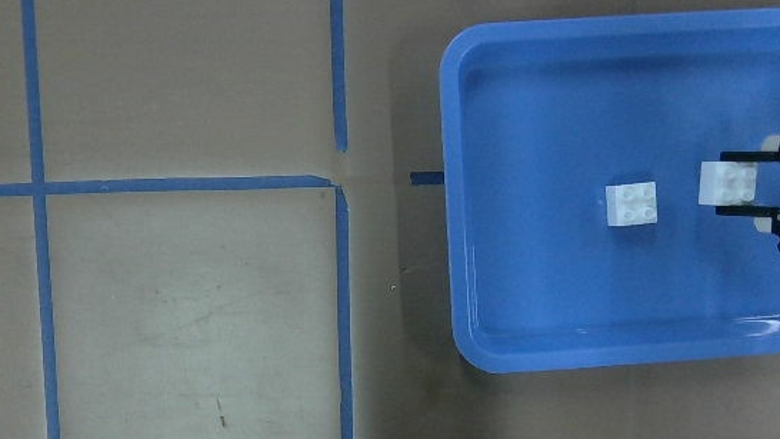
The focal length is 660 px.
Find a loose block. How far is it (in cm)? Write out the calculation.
Pixel: (632, 203)
Edge pixels: (606, 207), (656, 202)
Apparent span = sqrt((656 - 606)**2 + (207 - 202)**2) = 50 px
Real span ~ 3.8 cm
Distance from the camera = focal length * real span / apparent span = 660 * 3.8 / 50 = 50.2 cm
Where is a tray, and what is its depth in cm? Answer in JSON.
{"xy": [607, 308], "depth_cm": 54.4}
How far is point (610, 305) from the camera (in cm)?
54.4
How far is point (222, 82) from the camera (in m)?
0.522
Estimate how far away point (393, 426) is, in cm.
54.9
